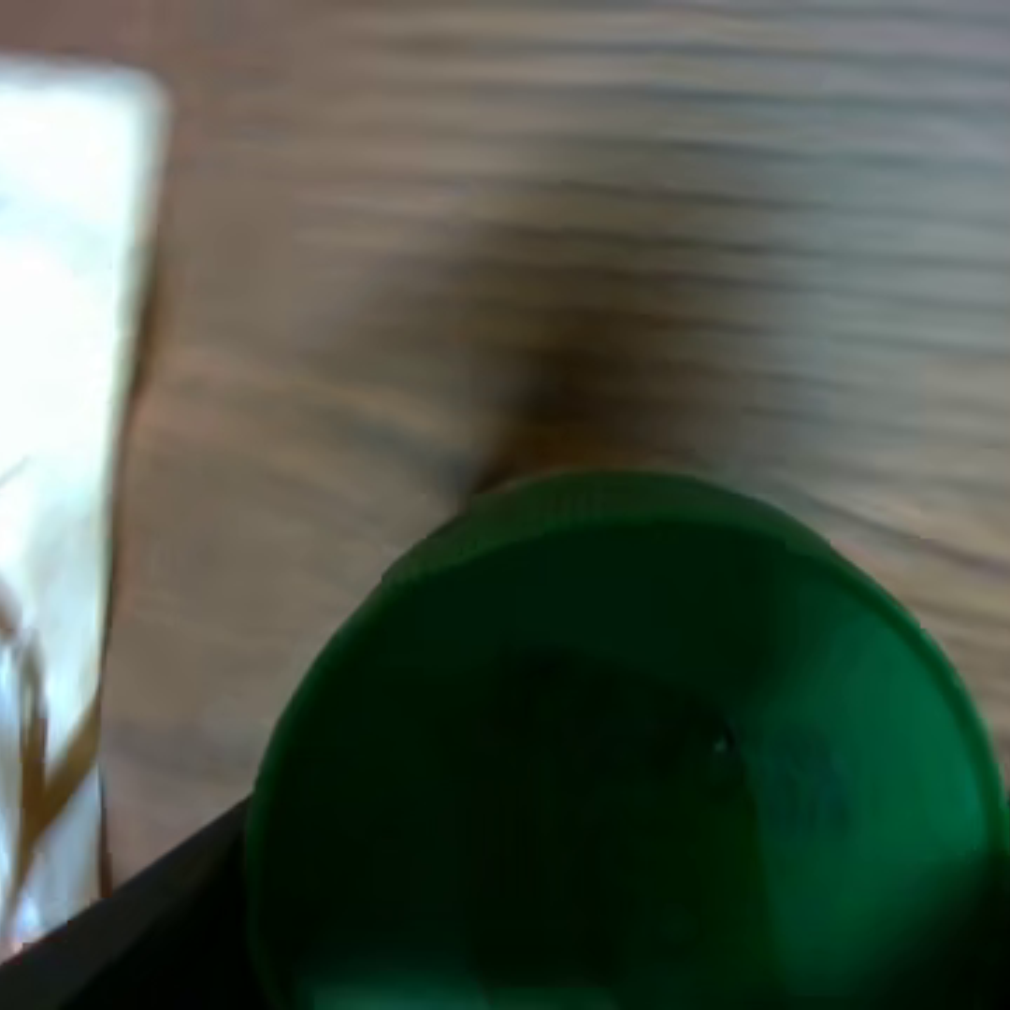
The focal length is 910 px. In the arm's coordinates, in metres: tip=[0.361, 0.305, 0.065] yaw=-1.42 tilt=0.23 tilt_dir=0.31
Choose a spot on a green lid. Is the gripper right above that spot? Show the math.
Green lid: pixel (629, 795)
Spot straight below the gripper: (640, 835)
Error right in the image ≈ 0.000 m
Error up in the image ≈ 0.017 m
Image right, in the arm's axes = (cos(yaw), sin(yaw)) = (cos(-1.42), sin(-1.42)) = (0.150, -0.989)
Image up, in the arm's axes = (-sin(yaw), cos(yaw)) = (0.989, 0.150)
Move = error right × image right + error up × image up = 0.000 × (0.150, -0.989) + 0.017 × (0.989, 0.150) = (0.017, 0.003) m
New position = tip + move = (0.361, 0.305) + (0.017, 0.003) = (0.378, 0.308) m
Length of the move = √(0.017² + 0.003²) = 0.017 m
Lined up (within 0.02 m)? 0.017 < 0.02, so yes
